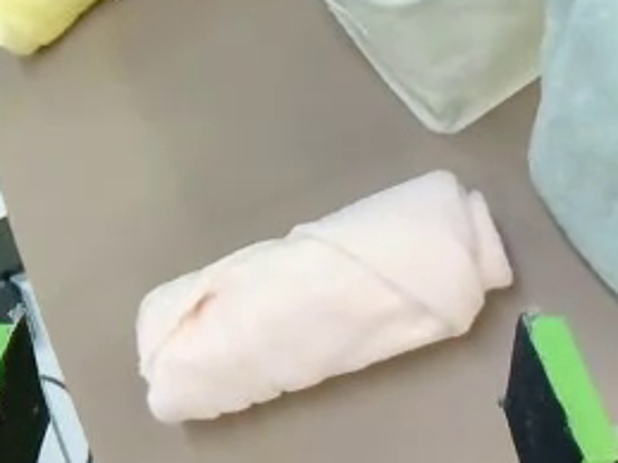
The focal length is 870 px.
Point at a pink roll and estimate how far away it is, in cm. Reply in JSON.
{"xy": [380, 280], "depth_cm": 44.3}
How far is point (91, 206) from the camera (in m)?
0.628
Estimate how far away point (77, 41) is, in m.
0.712
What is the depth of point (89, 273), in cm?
60.2
